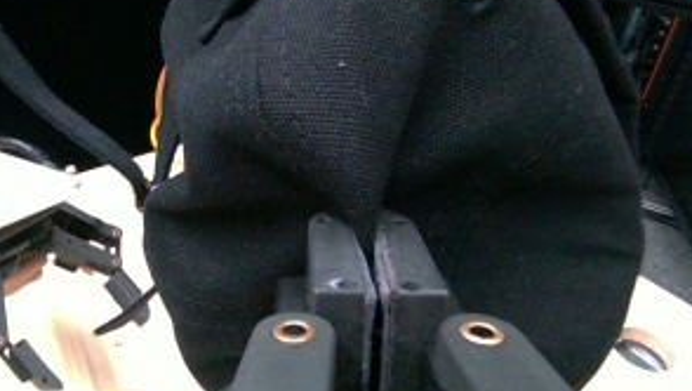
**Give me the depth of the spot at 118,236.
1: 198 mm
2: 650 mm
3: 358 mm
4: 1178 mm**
3

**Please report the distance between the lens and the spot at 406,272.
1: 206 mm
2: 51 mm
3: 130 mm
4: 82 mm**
4

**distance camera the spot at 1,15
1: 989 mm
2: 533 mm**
1

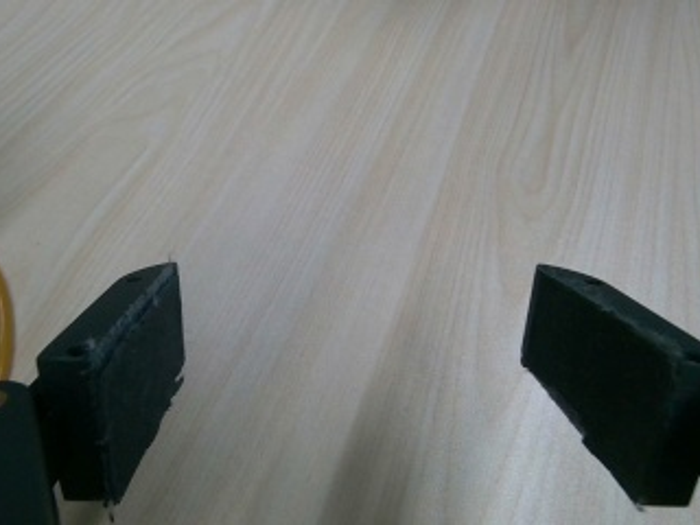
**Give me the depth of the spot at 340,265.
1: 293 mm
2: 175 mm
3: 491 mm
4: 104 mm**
2

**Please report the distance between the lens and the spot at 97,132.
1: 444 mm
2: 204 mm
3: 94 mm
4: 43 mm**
2

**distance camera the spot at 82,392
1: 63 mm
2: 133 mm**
1

